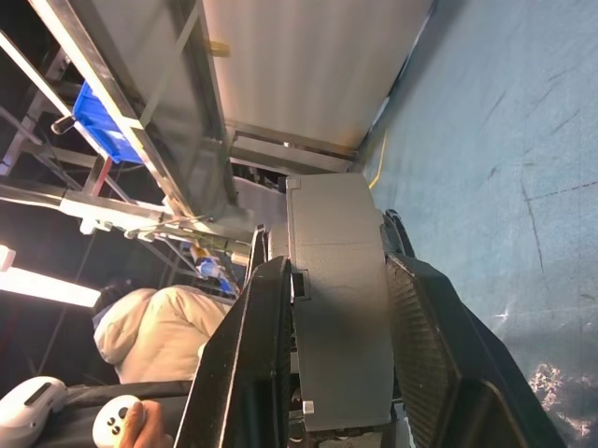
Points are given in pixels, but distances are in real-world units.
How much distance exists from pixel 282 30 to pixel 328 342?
2.530 ft

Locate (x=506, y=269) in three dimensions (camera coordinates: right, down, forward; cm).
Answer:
(13.5, 2.8, 23.0)

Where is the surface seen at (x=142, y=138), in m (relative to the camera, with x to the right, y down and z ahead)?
(-0.235, -0.135, 0.572)

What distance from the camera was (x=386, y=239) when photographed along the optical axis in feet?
0.341

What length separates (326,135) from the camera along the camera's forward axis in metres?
0.994

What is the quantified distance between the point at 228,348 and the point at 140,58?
0.540 m

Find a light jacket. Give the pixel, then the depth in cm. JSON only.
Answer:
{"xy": [158, 327], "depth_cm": 116.3}

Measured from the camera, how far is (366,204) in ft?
0.354

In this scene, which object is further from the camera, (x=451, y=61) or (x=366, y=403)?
(x=451, y=61)

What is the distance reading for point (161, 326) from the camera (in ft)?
3.826

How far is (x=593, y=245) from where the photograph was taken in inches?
6.68

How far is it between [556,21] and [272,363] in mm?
298

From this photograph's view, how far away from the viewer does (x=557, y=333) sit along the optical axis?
17.9 centimetres

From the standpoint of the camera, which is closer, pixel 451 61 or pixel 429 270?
pixel 429 270

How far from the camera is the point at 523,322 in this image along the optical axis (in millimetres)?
204

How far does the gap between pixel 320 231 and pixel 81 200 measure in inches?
37.43

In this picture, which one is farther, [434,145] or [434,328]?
[434,145]

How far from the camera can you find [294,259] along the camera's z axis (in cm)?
9.7
